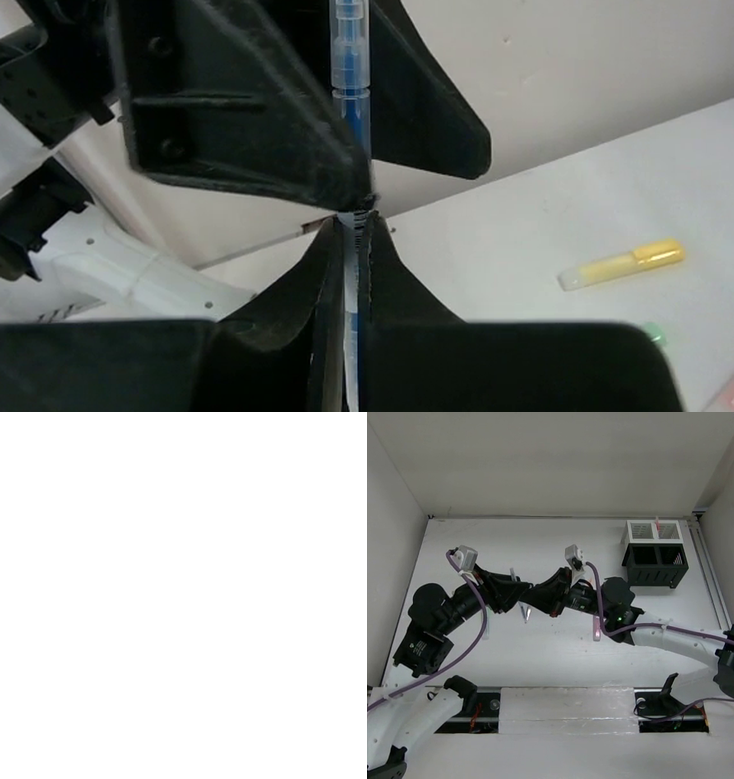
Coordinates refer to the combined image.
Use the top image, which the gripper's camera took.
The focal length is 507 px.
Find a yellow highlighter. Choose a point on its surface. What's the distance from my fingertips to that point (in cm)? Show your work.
Where the fingertips would meet: pixel (358, 228), depth ≈ 14.9 cm
Yellow highlighter: pixel (622, 264), depth ≈ 50.0 cm
Forward = object depth - fingertip depth = 50.0 - 14.9 = 35.1 cm
Right of the fingertips ≈ 25.2 cm
Down from the fingertips ≈ 8.2 cm
Total distance = √(forward² + right² + down²) = √(35.1² + 25.2² + 8.2²) = 44.0 cm
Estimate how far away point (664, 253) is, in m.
0.489
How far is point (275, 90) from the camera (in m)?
0.123
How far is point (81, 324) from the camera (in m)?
0.035
